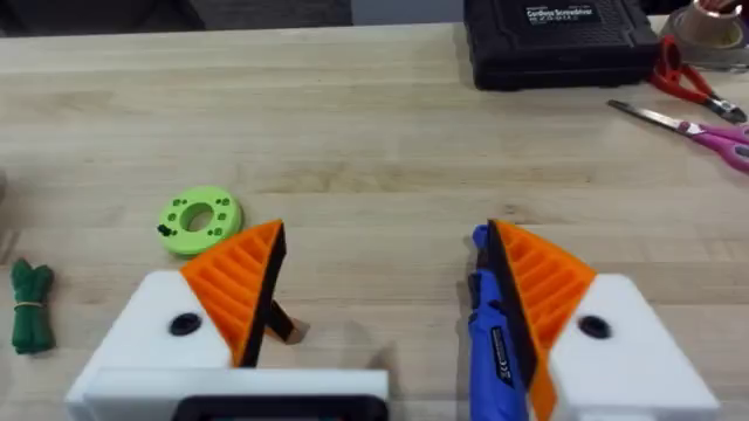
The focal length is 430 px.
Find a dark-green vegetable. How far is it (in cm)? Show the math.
Location: (28, 306)
Edges: (32, 265), (34, 353)
Apparent size = sqrt((34 - 32)^2 + (353 - 265)^2) = 88 px
Actual size ≈ 9.4 cm
Distance from the camera = focal length * actual size / apparent size = 430 * 9.4 / 88 = 45.9 cm
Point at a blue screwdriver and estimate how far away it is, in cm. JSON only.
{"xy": [492, 339], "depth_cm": 37.2}
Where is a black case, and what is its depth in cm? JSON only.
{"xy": [562, 34], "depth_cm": 54.6}
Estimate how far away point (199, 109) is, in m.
0.596
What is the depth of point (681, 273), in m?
0.438
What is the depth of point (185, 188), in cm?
52.6
